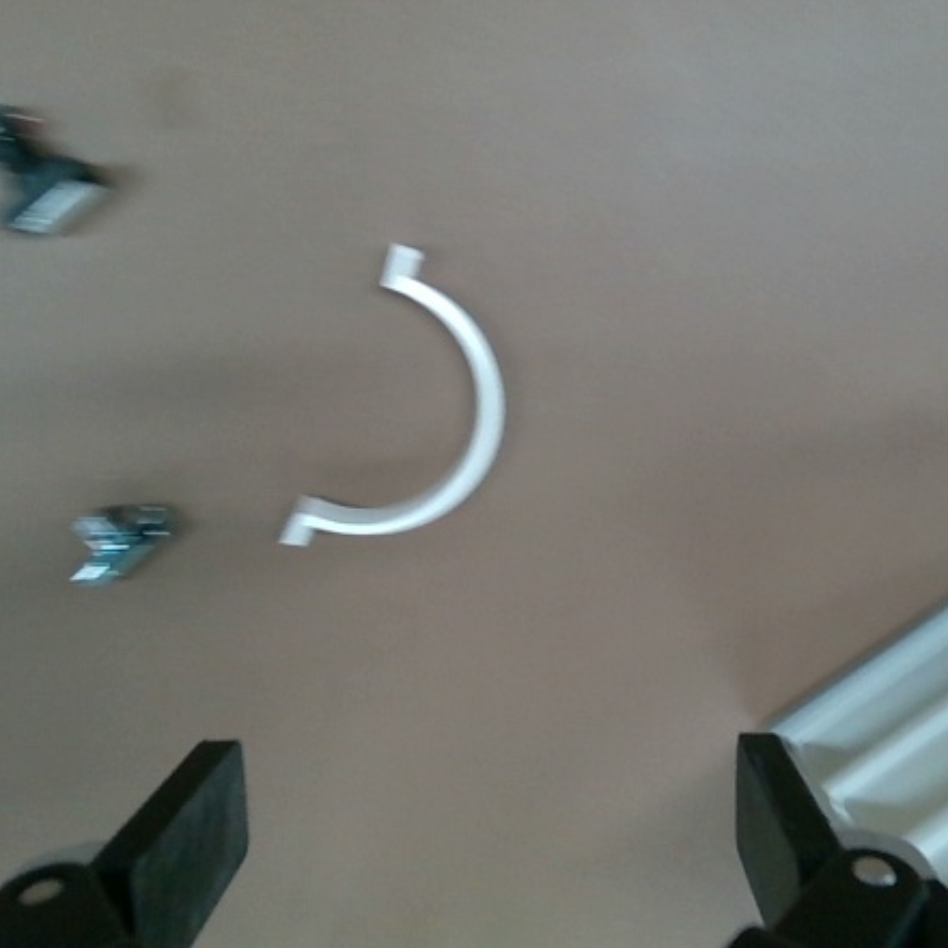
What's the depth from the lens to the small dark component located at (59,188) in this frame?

approximately 44.2 cm

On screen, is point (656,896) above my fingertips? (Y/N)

N

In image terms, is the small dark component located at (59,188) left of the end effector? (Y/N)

Y

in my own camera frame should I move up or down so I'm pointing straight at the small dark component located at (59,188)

up

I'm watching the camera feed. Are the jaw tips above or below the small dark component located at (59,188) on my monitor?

below

